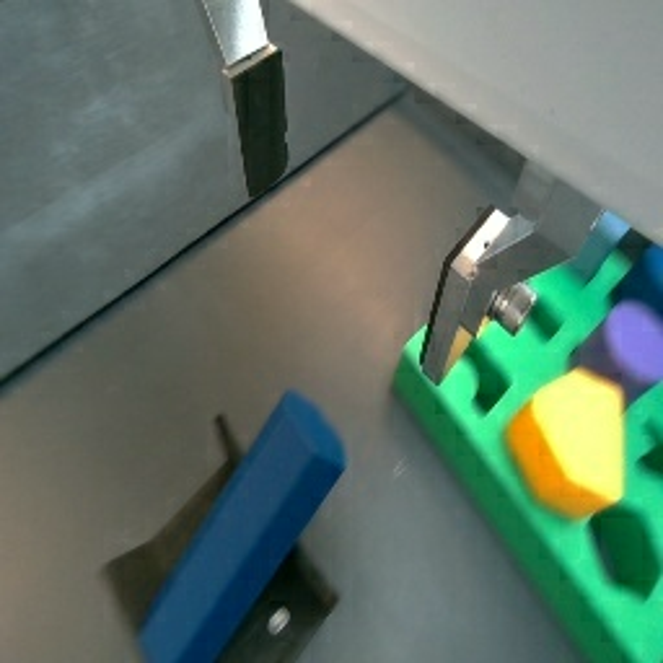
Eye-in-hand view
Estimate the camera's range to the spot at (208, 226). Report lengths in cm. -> 42.7 cm
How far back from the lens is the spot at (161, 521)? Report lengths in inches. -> 12.5 in
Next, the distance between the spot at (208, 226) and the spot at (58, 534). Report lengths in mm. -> 247 mm
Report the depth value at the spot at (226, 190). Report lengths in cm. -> 43.4 cm
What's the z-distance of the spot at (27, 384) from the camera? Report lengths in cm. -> 35.3 cm
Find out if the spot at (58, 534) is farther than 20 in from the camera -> no
